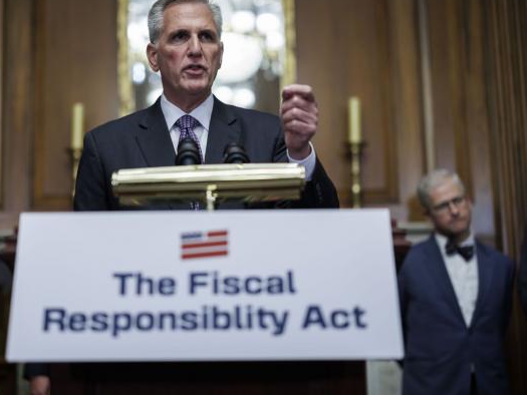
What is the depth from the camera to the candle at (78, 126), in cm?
452.0
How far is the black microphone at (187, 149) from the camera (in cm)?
150.0
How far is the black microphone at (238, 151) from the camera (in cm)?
149.8
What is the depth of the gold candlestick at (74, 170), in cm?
450.6
